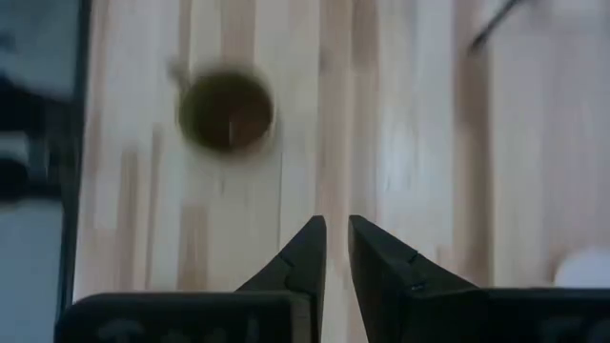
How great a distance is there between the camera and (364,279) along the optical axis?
8.5 centimetres

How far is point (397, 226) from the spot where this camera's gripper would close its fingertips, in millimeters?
307

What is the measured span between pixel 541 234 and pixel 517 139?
0.362ft

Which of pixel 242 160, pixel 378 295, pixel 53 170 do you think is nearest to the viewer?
pixel 378 295

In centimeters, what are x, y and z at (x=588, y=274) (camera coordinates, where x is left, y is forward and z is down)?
(-31.2, 33.8, 11.2)

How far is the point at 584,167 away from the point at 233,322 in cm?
45.0

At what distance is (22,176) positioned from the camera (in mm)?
380

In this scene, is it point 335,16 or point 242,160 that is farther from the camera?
point 335,16

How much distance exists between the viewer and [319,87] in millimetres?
412

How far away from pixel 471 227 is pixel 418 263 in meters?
0.373

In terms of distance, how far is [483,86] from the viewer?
0.400 m

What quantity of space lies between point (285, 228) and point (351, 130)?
0.153 meters

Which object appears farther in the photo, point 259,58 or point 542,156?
point 259,58

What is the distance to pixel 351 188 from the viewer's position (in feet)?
1.308

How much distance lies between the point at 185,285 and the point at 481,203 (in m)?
0.393

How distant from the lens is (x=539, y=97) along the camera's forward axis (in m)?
0.356

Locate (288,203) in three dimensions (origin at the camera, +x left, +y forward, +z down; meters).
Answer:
(0.022, 0.400, 0.039)

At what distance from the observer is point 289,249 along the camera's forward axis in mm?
78

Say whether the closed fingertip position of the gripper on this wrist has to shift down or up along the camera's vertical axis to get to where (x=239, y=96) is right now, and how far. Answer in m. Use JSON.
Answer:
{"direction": "up", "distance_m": 0.110}

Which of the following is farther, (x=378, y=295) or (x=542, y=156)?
(x=542, y=156)

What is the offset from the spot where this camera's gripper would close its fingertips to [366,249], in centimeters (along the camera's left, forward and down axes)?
(-0.5, -2.8, 0.1)

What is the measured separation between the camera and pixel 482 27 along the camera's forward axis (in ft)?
1.320

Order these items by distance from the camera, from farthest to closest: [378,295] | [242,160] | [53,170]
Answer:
1. [53,170]
2. [242,160]
3. [378,295]

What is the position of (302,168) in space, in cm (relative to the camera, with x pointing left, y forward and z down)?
(0.4, 40.3, -0.6)

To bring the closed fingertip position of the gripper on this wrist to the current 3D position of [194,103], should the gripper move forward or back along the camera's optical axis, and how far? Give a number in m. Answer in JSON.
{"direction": "forward", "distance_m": 0.215}

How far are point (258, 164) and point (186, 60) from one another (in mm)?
176

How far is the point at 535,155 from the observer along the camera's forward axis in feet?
1.146
